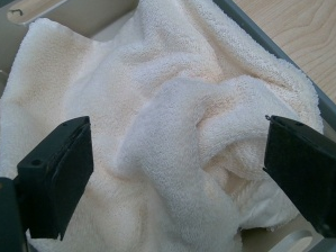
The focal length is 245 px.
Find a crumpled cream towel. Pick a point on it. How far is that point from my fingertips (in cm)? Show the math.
Where the fingertips would meet: pixel (174, 133), depth ≈ 11.4 cm
Crumpled cream towel: pixel (169, 121), depth ≈ 13.5 cm
Forward = object depth - fingertip depth = 13.5 - 11.4 = 2.1 cm
Right of the fingertips ≈ -0.1 cm
Down from the fingertips ≈ -0.5 cm
Straight-line distance = sqrt(forward^2 + right^2 + down^2) = sqrt(2.1^2 + (-0.1)^2 + (-0.5)^2) = 2.2 cm
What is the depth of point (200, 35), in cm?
17.8
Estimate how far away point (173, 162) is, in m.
0.127
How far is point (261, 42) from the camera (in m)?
0.160
